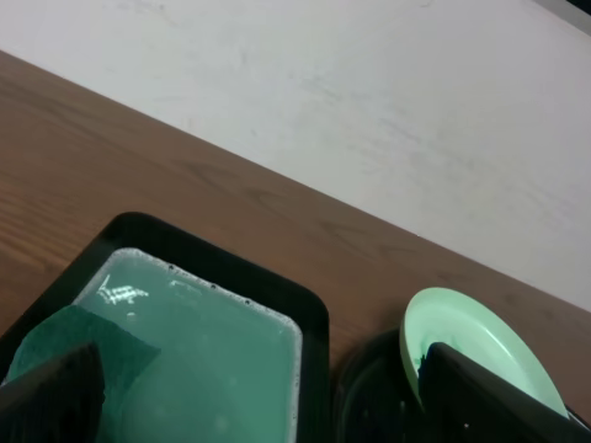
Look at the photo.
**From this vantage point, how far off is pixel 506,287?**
Estimated at 68.8 cm.

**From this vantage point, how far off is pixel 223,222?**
Estimated at 43.5 cm.

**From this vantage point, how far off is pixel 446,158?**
Estimated at 62.2 cm.

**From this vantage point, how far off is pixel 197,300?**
Estimated at 31.3 cm.

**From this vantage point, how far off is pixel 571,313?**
Estimated at 74.2 cm.

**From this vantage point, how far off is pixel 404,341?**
Estimated at 35.8 cm.

